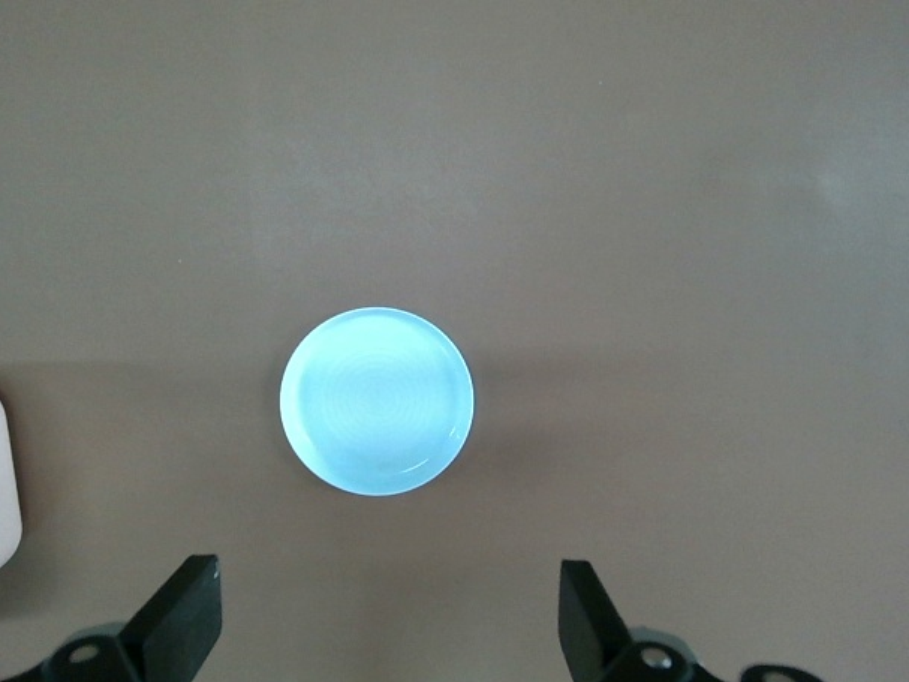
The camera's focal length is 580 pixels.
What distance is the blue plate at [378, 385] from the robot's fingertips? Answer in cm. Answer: 41.1 cm
